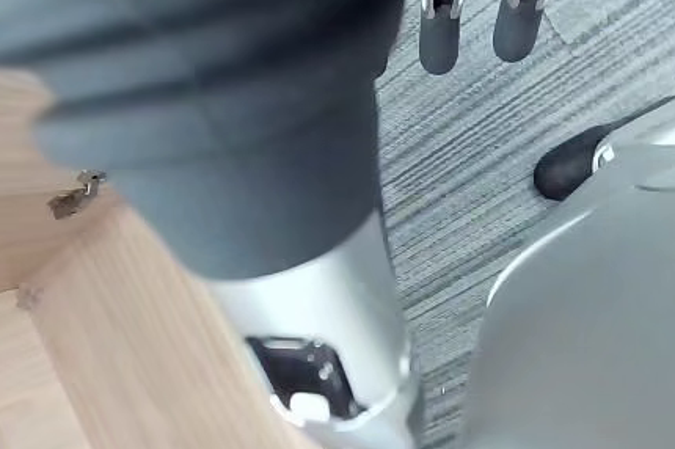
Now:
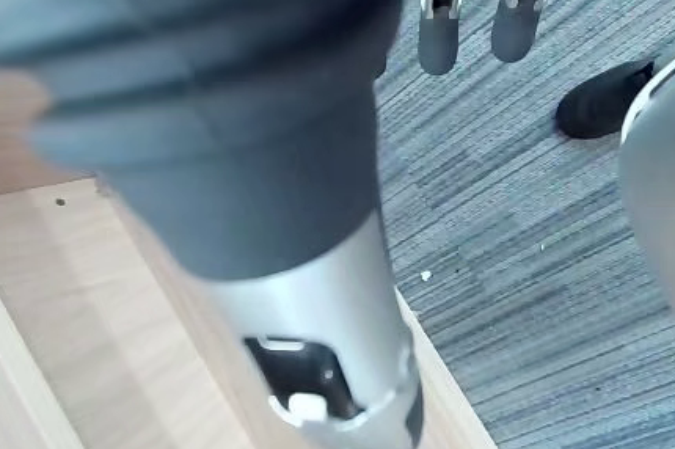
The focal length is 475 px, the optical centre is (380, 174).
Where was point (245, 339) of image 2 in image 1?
on the gripper
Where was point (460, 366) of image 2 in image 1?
out of view
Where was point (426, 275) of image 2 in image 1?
hidden
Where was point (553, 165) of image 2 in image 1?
[451, 316]
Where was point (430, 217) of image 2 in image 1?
hidden
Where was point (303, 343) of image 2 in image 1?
on the gripper
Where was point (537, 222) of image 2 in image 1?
[437, 367]
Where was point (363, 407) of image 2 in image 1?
on the gripper
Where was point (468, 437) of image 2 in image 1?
out of view
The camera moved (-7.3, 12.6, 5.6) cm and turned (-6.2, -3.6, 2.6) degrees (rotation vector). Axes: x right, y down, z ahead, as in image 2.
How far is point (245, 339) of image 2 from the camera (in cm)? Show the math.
Match in image 1: it moves with the camera, so can't triangulate
Estimated depth: about 5.8 cm
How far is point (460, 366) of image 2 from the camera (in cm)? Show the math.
Match in image 1: out of view, so can't triangulate
Estimated depth: about 69.7 cm
